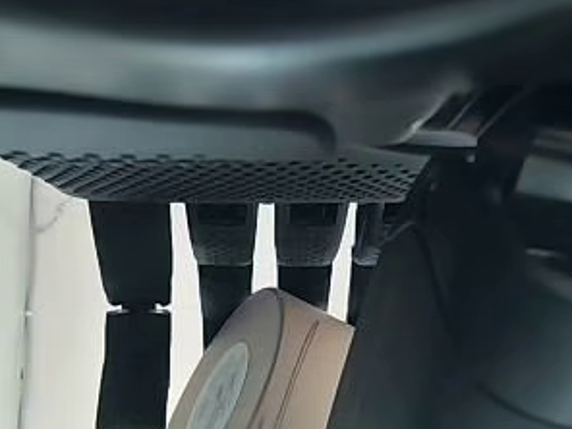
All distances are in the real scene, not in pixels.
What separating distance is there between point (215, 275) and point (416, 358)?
0.102 m

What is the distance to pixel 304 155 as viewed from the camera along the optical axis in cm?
6.7

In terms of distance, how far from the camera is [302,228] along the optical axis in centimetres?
15.2

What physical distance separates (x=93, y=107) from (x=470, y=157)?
3.9cm

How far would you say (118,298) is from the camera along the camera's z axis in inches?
5.85

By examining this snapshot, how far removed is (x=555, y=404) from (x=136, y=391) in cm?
11.5

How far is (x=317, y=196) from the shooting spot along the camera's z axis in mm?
119

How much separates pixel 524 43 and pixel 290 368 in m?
0.085

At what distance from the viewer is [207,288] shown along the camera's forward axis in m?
0.160

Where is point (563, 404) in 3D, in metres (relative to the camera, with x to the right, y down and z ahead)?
(0.025, 0.017, 0.052)

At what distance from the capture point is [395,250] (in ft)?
0.226

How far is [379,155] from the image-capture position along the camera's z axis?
0.093 metres

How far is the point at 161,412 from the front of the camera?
145 millimetres

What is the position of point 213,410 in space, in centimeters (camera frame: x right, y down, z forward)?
(-1.7, 4.5, 13.0)

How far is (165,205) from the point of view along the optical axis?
0.474 feet

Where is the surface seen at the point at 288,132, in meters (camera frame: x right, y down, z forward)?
(0.000, -0.008, 0.062)

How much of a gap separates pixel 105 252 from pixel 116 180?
0.161 feet
